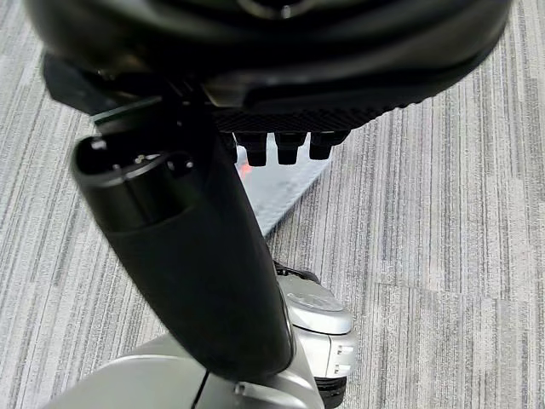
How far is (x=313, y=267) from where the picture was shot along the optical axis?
587 millimetres

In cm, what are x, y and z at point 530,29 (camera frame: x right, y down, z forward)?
(69.3, -49.2, 65.3)

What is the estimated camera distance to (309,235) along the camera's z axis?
602 mm

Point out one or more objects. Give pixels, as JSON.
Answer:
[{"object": "basket", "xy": [295, 191]}]

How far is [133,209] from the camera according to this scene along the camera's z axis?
0.160 ft

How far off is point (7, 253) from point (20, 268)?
0.065m

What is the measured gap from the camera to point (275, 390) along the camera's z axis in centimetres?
14.0

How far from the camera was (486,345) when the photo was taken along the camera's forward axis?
1.720ft

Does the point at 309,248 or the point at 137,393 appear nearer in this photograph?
the point at 137,393

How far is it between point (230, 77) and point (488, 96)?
841 millimetres

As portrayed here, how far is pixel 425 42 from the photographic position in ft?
0.135

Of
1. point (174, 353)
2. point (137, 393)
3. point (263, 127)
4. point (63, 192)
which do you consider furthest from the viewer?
point (63, 192)

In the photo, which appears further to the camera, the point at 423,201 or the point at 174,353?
the point at 423,201

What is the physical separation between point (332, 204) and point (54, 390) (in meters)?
0.792

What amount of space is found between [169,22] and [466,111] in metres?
0.799

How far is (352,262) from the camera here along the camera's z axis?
1.907 feet

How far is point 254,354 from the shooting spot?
0.112 m

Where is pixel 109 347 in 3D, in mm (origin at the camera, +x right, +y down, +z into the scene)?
(-382, 315, 597)
